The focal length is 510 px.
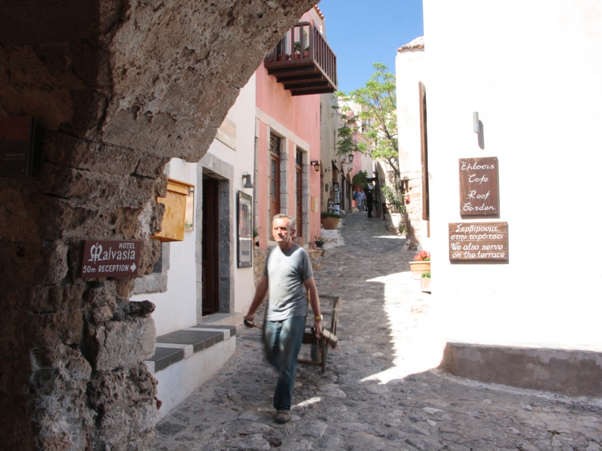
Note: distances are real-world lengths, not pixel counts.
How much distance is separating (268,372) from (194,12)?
3746mm

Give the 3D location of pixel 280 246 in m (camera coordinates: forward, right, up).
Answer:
(3.90, -0.16, -0.16)

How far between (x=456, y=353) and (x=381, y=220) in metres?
17.8

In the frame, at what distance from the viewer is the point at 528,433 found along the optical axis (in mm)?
3618

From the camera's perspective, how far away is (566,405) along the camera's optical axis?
170 inches

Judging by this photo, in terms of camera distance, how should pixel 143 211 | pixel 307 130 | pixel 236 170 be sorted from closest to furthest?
pixel 143 211, pixel 236 170, pixel 307 130

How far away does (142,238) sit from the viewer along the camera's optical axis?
108 inches

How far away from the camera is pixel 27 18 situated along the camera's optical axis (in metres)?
1.82

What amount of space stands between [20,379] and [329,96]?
20629 mm

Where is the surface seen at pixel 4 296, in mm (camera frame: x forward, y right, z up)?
(2277, -1312, -314)

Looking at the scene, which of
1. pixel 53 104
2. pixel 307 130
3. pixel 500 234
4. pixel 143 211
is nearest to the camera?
pixel 53 104

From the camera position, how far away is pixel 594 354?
451 centimetres

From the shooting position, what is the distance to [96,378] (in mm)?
2371

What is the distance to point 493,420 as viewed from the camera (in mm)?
3858

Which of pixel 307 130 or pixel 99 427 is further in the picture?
pixel 307 130

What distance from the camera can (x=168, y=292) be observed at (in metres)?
5.21

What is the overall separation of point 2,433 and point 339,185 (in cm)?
2274

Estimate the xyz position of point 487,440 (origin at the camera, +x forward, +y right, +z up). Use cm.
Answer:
(347, 126, -145)

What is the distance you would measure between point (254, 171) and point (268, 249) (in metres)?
1.58

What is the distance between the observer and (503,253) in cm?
529

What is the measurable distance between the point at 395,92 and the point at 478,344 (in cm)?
1481

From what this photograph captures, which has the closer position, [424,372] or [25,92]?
[25,92]
